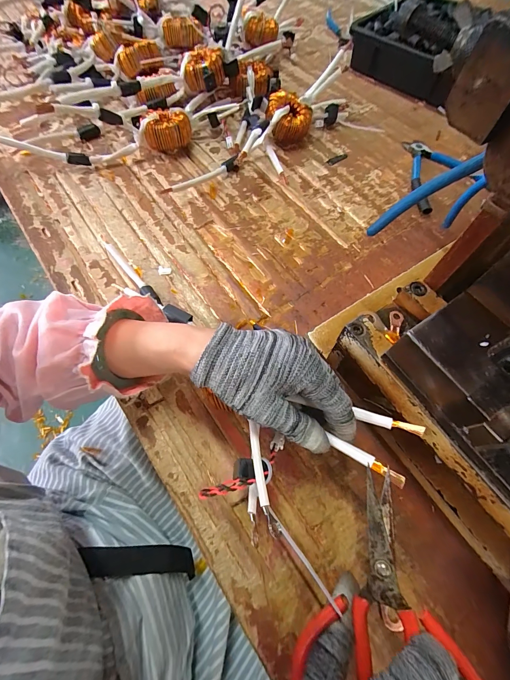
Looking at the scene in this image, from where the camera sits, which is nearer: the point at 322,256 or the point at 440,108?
the point at 322,256

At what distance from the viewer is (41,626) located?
6.93 inches

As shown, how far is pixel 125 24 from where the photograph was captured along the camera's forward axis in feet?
1.502

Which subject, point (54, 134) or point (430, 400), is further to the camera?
point (54, 134)

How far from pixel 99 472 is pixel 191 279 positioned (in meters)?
0.261

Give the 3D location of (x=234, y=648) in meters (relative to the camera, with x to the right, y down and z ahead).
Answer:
(-0.024, 0.365, 0.362)

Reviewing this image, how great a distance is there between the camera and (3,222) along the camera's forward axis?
4.068 ft

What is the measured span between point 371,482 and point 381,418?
0.147 feet

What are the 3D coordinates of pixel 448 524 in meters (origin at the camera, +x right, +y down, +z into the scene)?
(0.166, 0.158, 0.259)

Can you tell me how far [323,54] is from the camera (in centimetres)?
55.1

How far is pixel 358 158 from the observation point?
0.448 m

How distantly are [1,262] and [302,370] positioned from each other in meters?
1.499

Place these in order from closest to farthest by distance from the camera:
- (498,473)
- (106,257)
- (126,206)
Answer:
(498,473) < (106,257) < (126,206)

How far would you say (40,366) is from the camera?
236 millimetres

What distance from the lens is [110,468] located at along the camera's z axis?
1.224 feet

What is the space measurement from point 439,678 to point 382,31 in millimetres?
767

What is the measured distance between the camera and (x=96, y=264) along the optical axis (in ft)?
1.186

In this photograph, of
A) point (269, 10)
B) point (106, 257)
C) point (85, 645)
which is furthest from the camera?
point (269, 10)

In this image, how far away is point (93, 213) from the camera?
1.302 feet

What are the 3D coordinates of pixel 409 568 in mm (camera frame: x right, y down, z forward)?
(123, 183, 242)

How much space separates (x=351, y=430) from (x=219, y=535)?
14.1 cm

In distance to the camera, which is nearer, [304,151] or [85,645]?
[85,645]

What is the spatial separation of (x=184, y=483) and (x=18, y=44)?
74.4 cm
